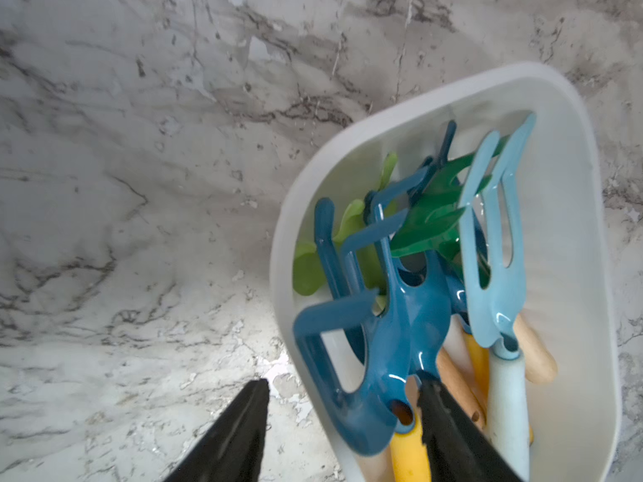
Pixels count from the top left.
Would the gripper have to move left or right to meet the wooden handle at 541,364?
Right
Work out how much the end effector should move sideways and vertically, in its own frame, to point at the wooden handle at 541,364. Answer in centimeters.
13.1 cm right; 6.6 cm down
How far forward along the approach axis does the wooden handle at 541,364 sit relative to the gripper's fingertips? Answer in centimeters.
6.7 cm
